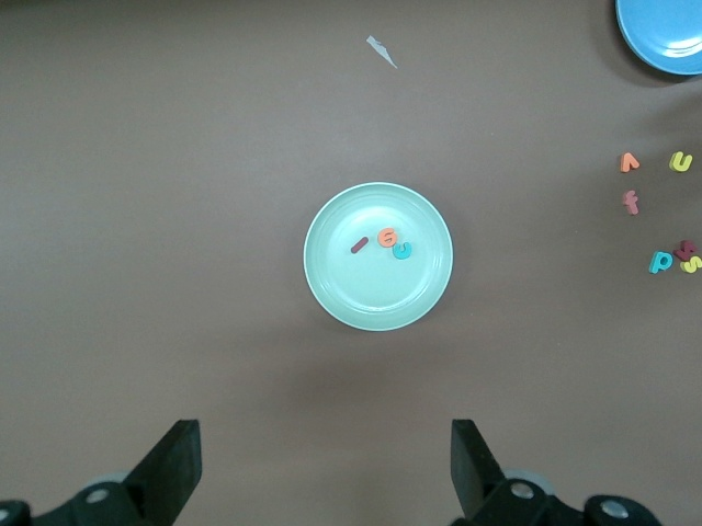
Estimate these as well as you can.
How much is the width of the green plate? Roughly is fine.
Approximately 196 mm.
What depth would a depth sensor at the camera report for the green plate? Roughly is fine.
Looks like 583 mm.
